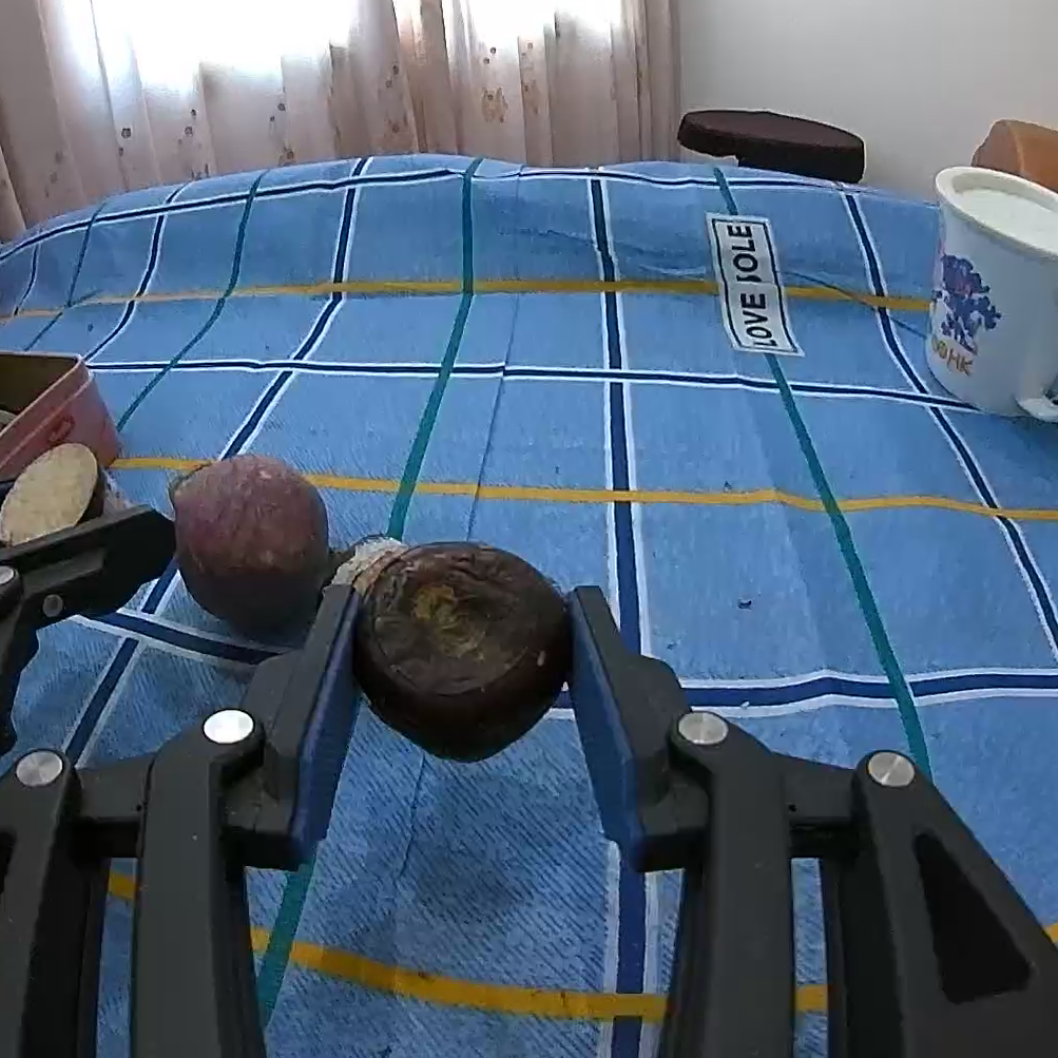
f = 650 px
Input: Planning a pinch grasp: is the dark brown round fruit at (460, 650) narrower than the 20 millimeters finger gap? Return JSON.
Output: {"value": false}
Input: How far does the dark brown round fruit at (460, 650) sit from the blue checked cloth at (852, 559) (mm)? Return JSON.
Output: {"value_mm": 144}
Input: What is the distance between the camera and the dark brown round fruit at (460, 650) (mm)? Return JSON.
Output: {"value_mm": 103}
